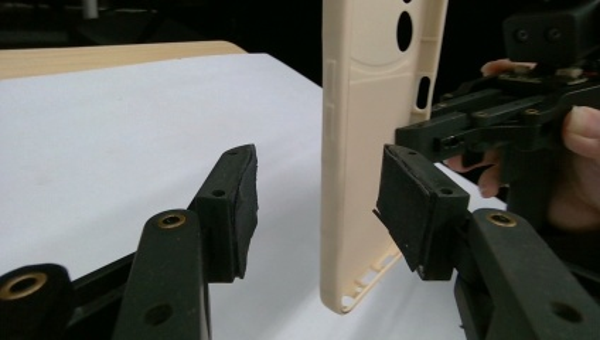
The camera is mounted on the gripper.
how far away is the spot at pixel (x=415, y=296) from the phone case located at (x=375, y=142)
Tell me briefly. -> Somewhere around 181 mm.
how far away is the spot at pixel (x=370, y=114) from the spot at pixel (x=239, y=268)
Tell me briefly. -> Somewhere around 90 mm.
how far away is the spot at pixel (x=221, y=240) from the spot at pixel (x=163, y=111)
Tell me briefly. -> Somewhere around 300 mm.
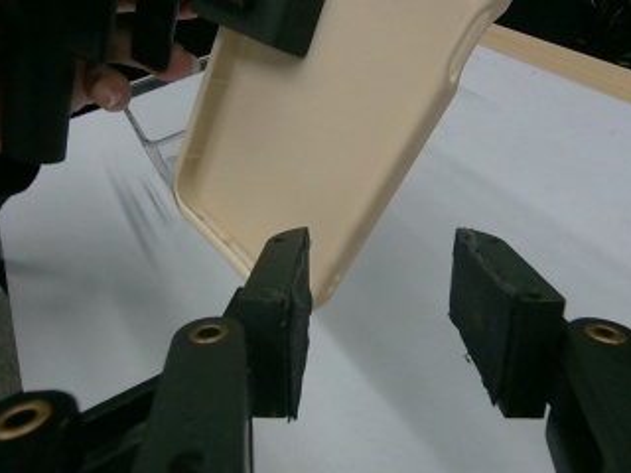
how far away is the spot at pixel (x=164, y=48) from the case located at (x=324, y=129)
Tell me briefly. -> Somewhere around 89 mm.
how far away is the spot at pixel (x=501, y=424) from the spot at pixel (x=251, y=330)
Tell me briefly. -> Somewhere around 177 mm.
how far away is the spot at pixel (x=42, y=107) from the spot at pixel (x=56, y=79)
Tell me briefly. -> Somewhere around 13 mm.
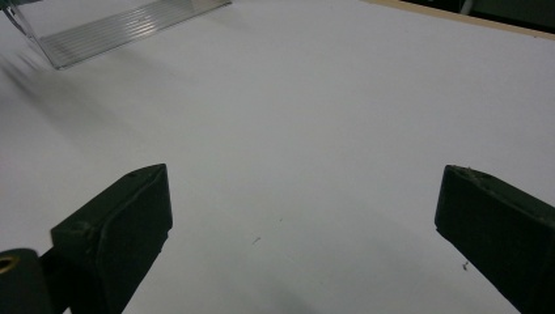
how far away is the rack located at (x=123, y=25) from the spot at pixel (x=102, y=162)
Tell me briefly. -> Somewhere around 249 mm.
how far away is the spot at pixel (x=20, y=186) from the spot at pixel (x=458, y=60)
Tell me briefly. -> Somewhere around 395 mm.
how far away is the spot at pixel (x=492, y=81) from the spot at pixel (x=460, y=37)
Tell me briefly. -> Somewhere around 93 mm.
